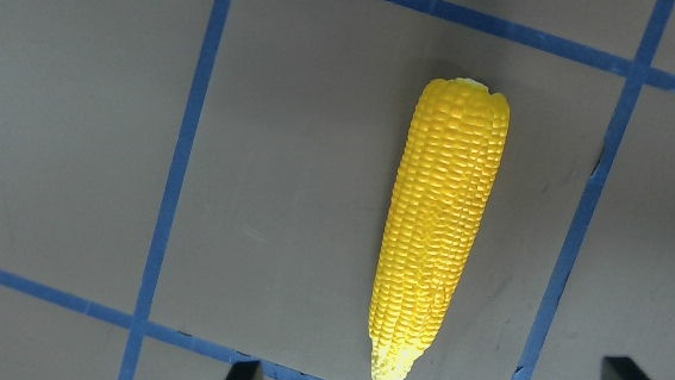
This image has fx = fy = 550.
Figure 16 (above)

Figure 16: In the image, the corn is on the right.
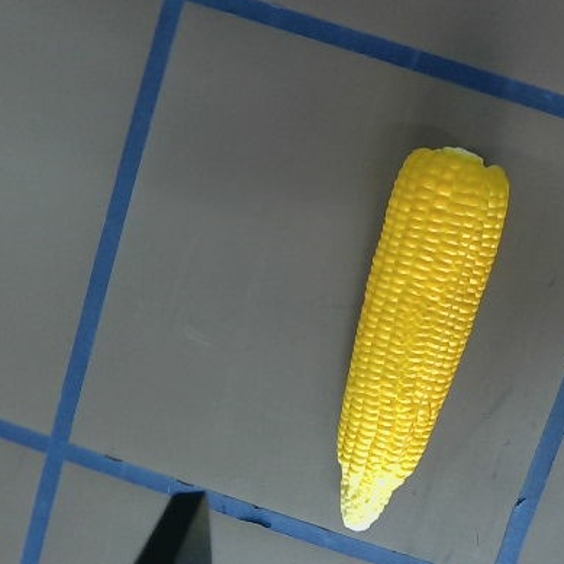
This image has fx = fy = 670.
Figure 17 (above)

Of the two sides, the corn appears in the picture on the right.
